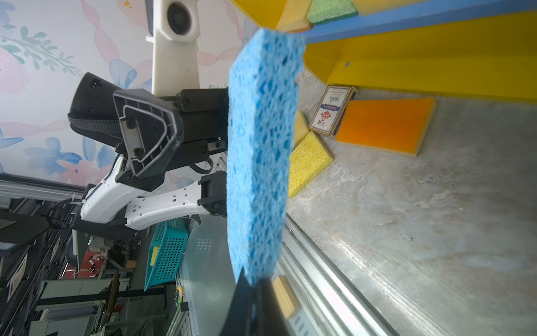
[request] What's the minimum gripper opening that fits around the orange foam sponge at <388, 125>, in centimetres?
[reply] It's about 6.9 cm across.
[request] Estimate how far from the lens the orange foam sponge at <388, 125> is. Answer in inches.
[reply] Depth: 10.6 in.
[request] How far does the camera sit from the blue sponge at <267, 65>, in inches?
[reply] Looks like 2.4 in.
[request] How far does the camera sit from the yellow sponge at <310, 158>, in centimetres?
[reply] I'd estimate 37.3 cm.
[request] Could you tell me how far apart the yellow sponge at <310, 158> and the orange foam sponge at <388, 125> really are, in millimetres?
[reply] Close to 138 mm.
